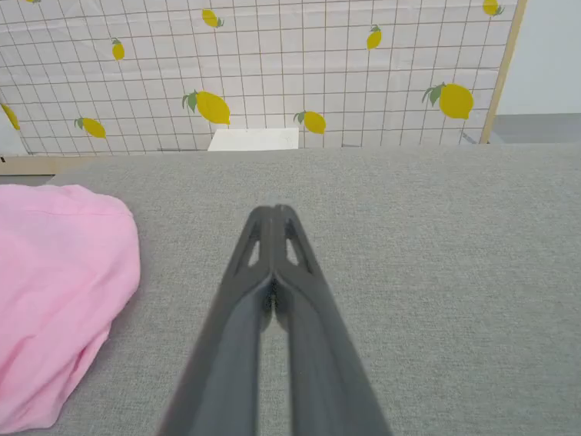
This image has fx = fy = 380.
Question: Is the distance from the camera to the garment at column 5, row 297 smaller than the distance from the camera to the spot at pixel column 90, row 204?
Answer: Yes.

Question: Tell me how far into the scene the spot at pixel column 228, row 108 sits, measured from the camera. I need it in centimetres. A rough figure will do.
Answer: 94 cm.

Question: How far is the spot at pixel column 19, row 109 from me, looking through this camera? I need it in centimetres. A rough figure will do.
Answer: 94 cm.

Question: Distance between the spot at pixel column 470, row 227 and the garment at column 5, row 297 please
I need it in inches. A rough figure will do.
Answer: 14 in.

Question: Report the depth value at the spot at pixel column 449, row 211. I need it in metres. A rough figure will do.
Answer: 0.35 m.

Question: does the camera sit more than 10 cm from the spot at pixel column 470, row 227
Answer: Yes.

